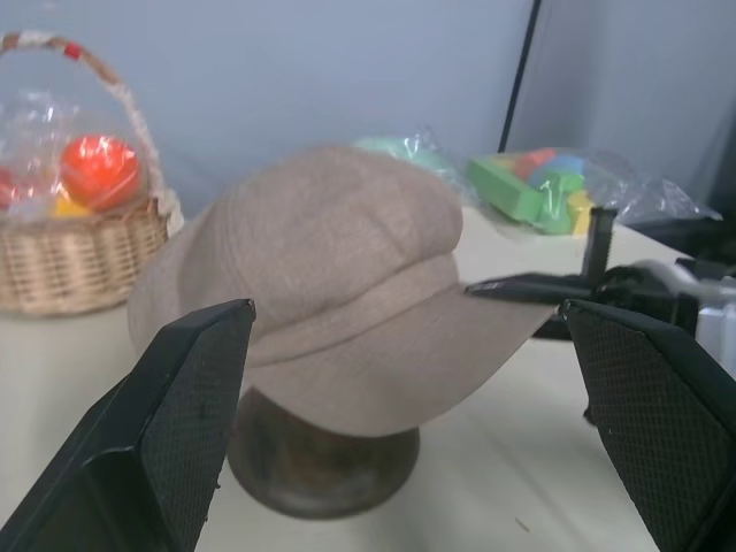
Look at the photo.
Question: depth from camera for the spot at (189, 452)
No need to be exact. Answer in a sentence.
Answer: In this image, the depth of the spot at (189, 452) is roughly 3in.

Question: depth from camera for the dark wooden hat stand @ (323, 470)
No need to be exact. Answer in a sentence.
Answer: In this image, the depth of the dark wooden hat stand @ (323, 470) is roughly 13in.

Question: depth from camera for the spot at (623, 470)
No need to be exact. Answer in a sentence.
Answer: In this image, the depth of the spot at (623, 470) is roughly 3in.

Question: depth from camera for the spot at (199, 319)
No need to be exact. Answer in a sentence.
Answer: In this image, the depth of the spot at (199, 319) is roughly 3in.

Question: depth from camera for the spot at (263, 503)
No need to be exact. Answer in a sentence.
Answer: In this image, the depth of the spot at (263, 503) is roughly 12in.

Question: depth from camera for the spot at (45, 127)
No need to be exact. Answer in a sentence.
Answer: In this image, the depth of the spot at (45, 127) is roughly 18in.

